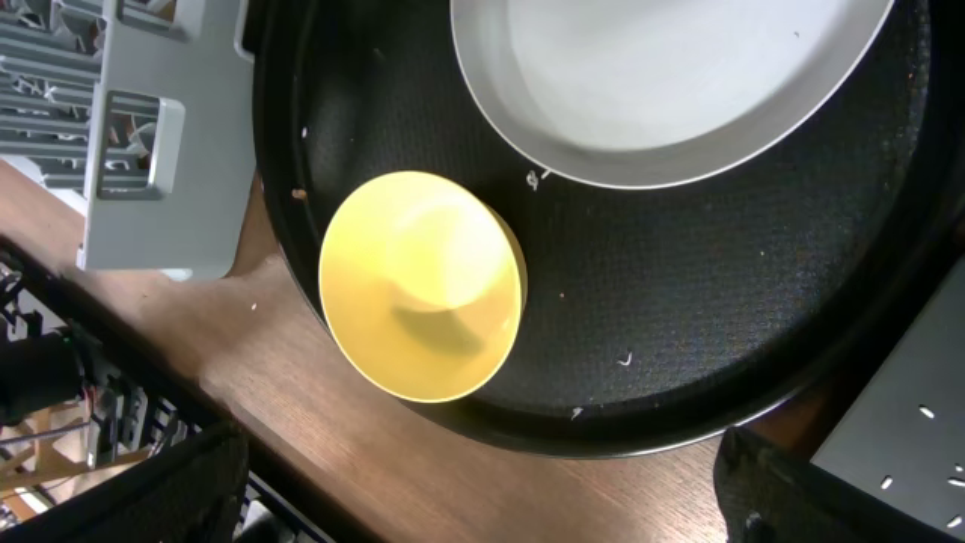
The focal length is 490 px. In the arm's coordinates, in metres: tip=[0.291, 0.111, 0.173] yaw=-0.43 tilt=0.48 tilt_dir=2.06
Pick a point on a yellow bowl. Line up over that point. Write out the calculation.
Yellow bowl: pixel (419, 263)
Going straight down, the gripper lands at: (610, 291)
Gap right in the image ≈ -0.114 m
Gap up in the image ≈ 0.011 m
Image right, in the arm's axes = (cos(yaw), sin(yaw)) = (cos(-0.43), sin(-0.43)) = (0.909, -0.417)
Image up, in the arm's axes = (-sin(yaw), cos(yaw)) = (0.417, 0.909)
Move = gap right * image right + gap up * image up = -0.114 * (0.909, -0.417) + 0.011 * (0.417, 0.909) = (-0.099, 0.058) m
New position = tip + move = (0.291, 0.111) + (-0.099, 0.058) = (0.192, 0.169) m
Distance to move = sqrt((-0.099)^2 + 0.058^2) = 0.115 m
Lined up before moving (within 0.02 m)? 0.115 >= 0.02, so no
